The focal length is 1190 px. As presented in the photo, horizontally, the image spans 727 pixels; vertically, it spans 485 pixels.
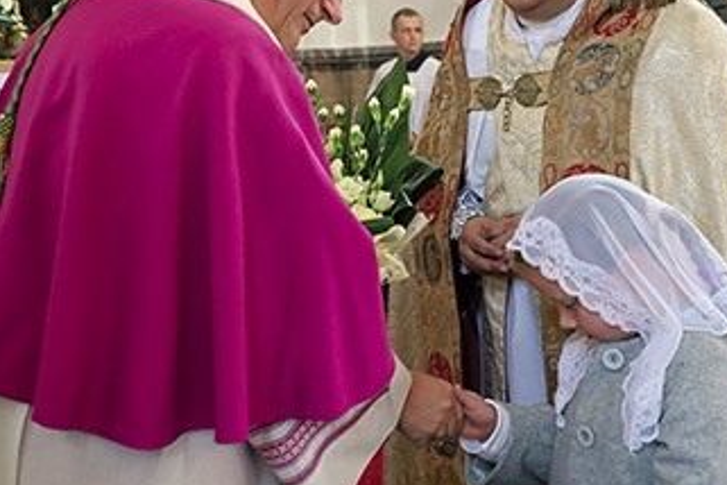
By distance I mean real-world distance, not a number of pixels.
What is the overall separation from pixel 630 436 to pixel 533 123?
3.25 ft

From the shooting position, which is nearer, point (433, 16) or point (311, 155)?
point (311, 155)

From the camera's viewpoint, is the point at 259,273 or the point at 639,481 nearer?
the point at 259,273

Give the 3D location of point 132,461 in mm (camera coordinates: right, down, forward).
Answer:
(-306, 291, 1622)

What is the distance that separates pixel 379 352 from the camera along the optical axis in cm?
165

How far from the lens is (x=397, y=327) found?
2862mm

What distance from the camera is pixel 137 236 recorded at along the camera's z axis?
1.55 meters

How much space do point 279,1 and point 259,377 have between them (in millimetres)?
592

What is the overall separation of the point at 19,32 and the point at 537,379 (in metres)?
4.67

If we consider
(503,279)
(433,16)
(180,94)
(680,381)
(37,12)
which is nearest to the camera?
(180,94)

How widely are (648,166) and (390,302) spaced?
734 mm

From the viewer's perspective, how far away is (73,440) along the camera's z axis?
1652 millimetres

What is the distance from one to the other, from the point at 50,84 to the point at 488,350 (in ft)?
4.30

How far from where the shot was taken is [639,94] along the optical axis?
2485 millimetres

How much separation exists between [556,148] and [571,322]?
2.24 feet

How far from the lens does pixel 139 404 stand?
155 cm

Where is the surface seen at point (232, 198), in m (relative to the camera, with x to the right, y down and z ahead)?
(-0.17, -0.06, 1.52)

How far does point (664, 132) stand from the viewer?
8.09 feet

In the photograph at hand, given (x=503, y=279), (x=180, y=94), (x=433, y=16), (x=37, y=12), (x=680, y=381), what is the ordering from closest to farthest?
(x=180, y=94) < (x=680, y=381) < (x=503, y=279) < (x=37, y=12) < (x=433, y=16)

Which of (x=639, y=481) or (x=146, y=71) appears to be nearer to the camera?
(x=146, y=71)

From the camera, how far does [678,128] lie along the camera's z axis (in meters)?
2.46

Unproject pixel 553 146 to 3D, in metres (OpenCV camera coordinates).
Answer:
(0.42, -0.21, 2.57)

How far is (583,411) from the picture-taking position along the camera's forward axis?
1994mm
